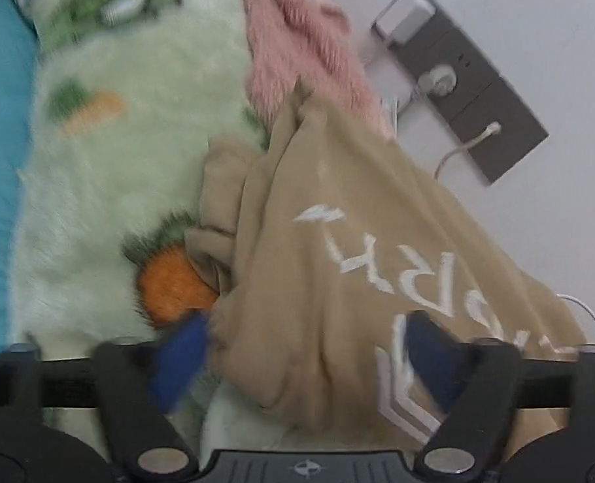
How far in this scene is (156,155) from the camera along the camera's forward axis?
0.254 metres

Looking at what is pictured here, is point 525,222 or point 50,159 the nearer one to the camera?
point 50,159

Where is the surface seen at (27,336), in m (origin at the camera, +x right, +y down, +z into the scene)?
(-0.143, 0.053, 0.227)

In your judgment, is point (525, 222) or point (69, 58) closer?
point (69, 58)

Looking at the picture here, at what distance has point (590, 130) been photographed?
1.331 ft

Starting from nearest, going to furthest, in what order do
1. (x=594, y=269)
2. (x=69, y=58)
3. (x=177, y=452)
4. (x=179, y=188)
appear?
(x=177, y=452)
(x=179, y=188)
(x=69, y=58)
(x=594, y=269)

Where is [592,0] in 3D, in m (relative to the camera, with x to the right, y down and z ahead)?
(0.298, -0.237, 0.378)

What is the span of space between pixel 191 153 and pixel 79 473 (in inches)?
8.76

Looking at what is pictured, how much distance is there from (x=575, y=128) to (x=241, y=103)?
328 mm

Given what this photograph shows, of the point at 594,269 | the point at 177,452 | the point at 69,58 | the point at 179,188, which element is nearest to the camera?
the point at 177,452

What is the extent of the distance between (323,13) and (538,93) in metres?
0.235

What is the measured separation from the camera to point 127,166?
247mm

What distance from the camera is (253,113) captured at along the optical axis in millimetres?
322

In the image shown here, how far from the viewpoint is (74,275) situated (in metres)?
0.228

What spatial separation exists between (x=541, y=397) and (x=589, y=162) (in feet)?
1.373

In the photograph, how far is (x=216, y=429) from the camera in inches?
7.27

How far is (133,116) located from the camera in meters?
0.269

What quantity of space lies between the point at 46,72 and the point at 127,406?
336mm

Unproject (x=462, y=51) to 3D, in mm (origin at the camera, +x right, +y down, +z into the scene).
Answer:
(182, -208, 485)

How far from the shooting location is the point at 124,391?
0.081 metres

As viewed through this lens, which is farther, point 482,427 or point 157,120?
point 157,120

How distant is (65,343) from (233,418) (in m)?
0.099

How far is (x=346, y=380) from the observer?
15.5 centimetres
